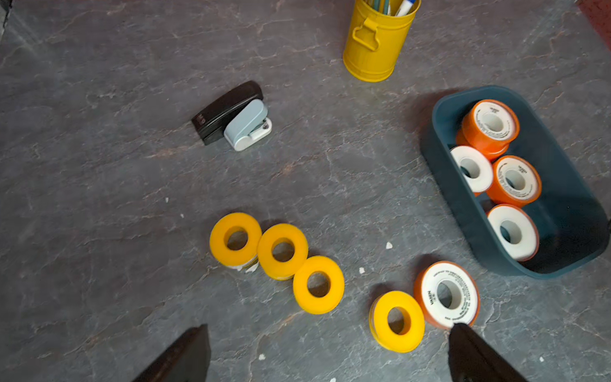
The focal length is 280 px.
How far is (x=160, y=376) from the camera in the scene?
0.076 metres

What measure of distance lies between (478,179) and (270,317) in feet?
1.044

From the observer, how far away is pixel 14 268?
0.330 metres

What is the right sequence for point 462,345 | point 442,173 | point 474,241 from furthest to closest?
point 442,173
point 474,241
point 462,345

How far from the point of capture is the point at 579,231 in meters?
0.340

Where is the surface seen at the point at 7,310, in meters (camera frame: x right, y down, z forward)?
(-0.306, 0.115, 0.315)

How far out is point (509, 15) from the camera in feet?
1.796

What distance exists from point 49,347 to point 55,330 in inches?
0.57

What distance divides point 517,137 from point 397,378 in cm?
36.0

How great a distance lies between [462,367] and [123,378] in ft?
1.103

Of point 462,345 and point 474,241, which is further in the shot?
point 474,241

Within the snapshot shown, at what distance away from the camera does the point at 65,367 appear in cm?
29.9

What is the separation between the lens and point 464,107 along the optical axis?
1.321ft

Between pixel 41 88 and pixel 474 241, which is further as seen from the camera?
pixel 41 88

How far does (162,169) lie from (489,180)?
0.445 meters

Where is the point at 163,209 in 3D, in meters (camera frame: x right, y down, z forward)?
(-0.174, 0.021, 0.361)

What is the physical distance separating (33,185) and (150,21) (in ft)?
0.957

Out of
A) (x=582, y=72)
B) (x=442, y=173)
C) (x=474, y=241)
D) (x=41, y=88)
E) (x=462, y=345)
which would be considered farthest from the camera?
(x=582, y=72)

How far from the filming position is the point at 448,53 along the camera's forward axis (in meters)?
0.494

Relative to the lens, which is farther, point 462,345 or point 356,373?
point 356,373

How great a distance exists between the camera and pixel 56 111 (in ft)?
1.325

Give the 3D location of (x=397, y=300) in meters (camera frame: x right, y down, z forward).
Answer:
(0.105, 0.115, 0.311)

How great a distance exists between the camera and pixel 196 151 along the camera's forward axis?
39.3cm
